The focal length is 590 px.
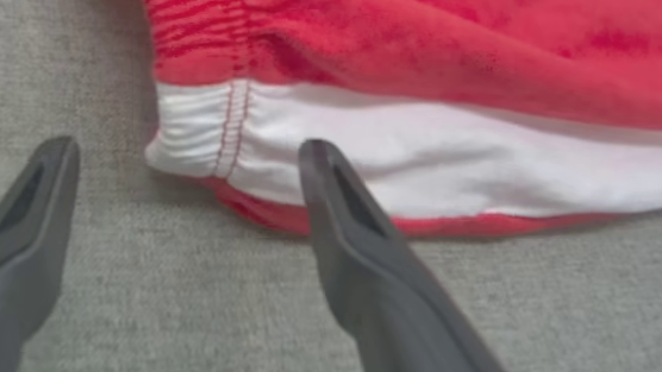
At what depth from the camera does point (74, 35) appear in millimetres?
131

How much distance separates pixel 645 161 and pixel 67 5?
0.167 m

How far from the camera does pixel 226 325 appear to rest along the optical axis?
0.386 ft

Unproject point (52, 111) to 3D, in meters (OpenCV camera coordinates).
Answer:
(-0.060, -0.016, 0.119)

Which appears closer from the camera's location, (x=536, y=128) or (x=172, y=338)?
(x=172, y=338)

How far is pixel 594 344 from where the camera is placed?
0.536 ft

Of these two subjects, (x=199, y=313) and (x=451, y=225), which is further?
(x=451, y=225)

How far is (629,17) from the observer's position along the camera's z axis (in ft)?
0.680

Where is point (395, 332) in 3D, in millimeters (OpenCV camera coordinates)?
(7, 17, 73)

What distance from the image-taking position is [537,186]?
161 mm

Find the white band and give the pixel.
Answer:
(460, 151)

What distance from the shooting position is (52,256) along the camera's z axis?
0.080m

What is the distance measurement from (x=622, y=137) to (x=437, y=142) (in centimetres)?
7.2

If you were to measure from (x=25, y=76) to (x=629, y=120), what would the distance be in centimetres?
16.2

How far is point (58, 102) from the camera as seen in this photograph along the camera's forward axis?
0.396ft

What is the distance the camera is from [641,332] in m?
0.173

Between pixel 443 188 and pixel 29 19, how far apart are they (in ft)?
0.353

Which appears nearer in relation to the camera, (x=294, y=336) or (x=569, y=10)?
(x=294, y=336)
